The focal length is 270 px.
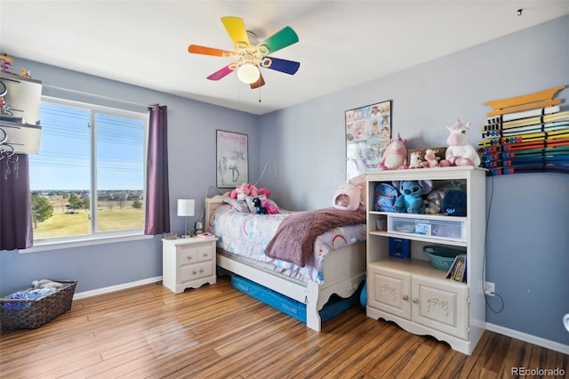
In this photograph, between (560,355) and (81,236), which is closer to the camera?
(560,355)

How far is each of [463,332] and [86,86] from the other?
168 inches

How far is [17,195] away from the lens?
8.19 feet

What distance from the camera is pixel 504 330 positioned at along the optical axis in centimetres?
220

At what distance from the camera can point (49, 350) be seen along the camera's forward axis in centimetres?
198

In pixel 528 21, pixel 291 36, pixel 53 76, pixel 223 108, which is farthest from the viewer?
pixel 223 108

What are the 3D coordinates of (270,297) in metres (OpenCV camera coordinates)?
(-0.14, 1.11, 2.73)

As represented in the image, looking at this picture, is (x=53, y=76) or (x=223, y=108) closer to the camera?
(x=53, y=76)

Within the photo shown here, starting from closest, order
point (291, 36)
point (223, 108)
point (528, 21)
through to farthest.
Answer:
point (291, 36) < point (528, 21) < point (223, 108)

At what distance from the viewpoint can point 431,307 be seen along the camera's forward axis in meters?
2.10

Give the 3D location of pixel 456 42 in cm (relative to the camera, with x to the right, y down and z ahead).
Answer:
(149, -127, 229)

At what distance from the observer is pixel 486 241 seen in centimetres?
229

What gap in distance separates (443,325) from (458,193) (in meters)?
1.02

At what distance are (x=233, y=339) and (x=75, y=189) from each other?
8.01ft

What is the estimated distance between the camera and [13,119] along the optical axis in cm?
207

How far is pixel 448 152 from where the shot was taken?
2.23m

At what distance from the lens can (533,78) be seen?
2088 millimetres

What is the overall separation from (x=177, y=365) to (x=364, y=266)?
1.85 metres

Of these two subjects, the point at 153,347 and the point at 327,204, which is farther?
the point at 327,204

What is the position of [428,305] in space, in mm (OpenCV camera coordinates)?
(1143, 924, 2113)

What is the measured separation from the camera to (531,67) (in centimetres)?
210

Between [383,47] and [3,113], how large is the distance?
3.13m

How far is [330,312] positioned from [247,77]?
212cm
